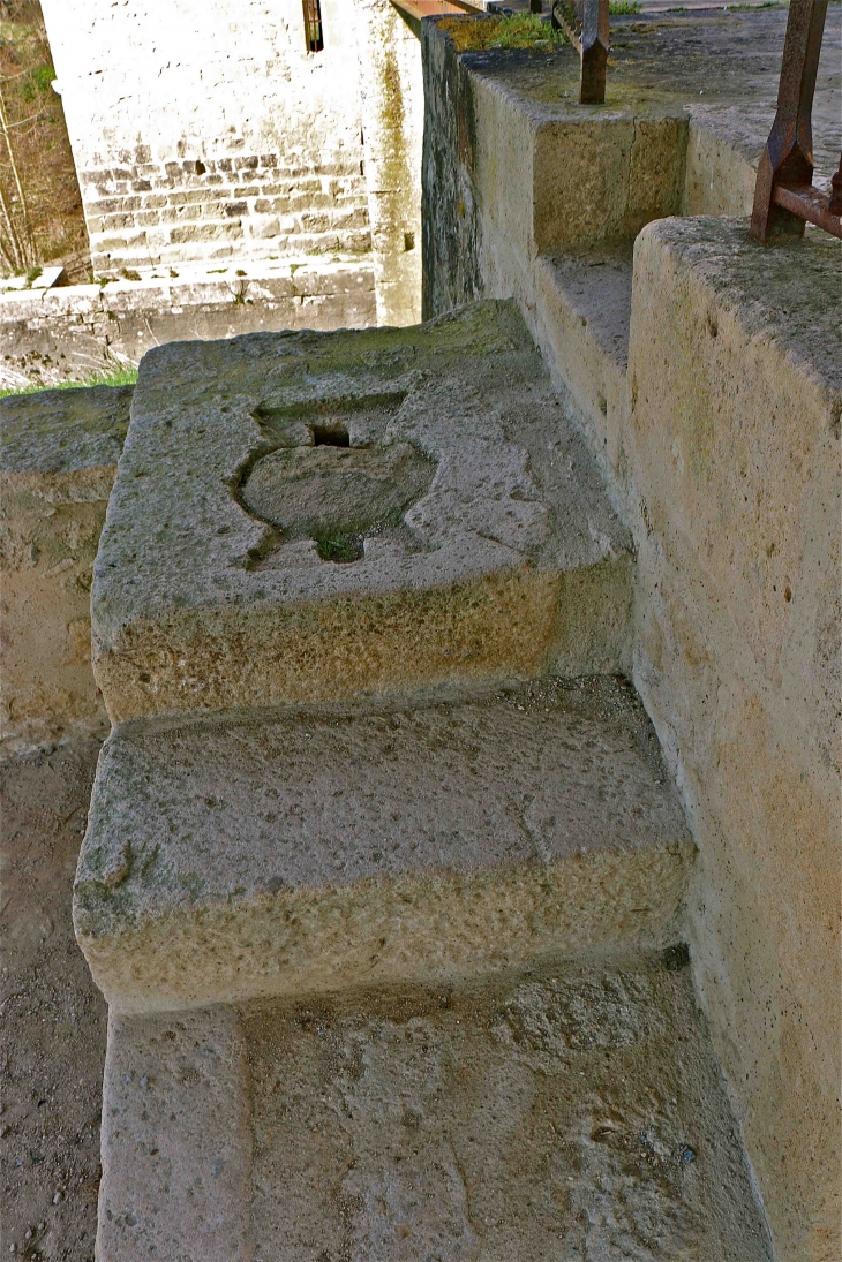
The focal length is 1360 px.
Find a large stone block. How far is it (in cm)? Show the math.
Pixel: (377, 846)
Opposite edges: (80, 886), (676, 806)
Span in the image = √((676 − 80)² + (886 − 806)²) = 601 px
Actual span ≈ 72.0 cm
Distance = focal length × actual span / span in the image = 1360 × 72.0 / 601 = 162.9 cm
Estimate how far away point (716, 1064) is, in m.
1.58
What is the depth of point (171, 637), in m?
1.70
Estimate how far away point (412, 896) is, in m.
1.59
